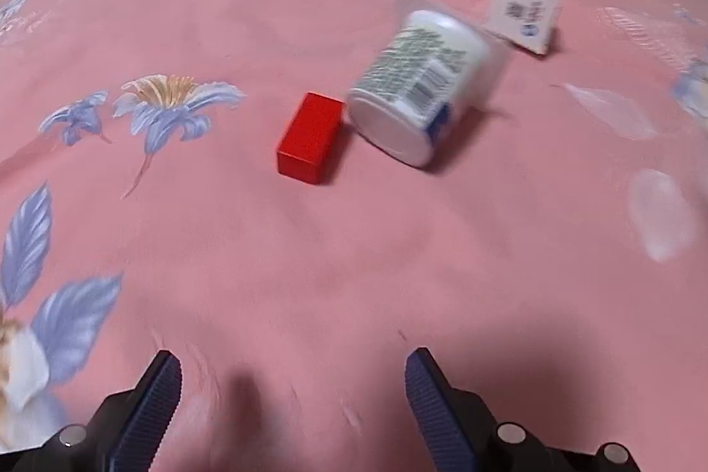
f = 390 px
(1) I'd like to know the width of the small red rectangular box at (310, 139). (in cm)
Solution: Roughly 2.4 centimetres.
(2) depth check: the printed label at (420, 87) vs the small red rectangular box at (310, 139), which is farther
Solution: The small red rectangular box.
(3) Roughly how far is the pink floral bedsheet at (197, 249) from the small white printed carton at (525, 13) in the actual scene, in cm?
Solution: Roughly 24.0 centimetres.
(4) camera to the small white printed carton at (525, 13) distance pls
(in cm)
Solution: Roughly 17.7 centimetres.
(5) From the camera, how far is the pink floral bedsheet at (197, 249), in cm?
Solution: Roughly 17.1 centimetres.
